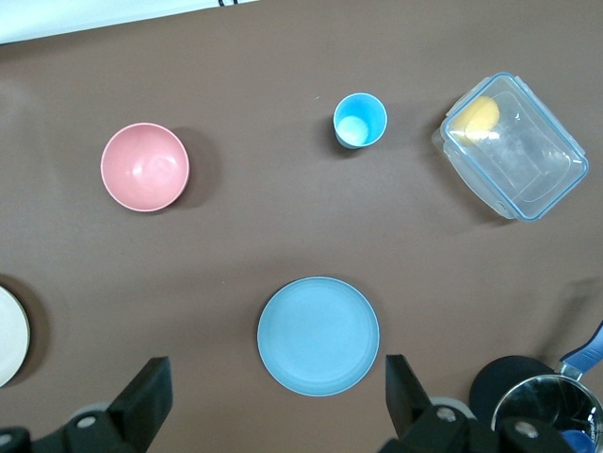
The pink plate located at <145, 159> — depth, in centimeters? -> 59.6 centimeters.
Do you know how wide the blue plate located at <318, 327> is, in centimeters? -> 20.2 centimeters.
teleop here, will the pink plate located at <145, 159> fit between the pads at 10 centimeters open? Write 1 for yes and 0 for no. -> 0
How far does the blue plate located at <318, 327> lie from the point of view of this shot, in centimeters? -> 61.2 centimeters.
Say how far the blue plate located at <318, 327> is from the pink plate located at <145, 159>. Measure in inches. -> 15.7 inches.
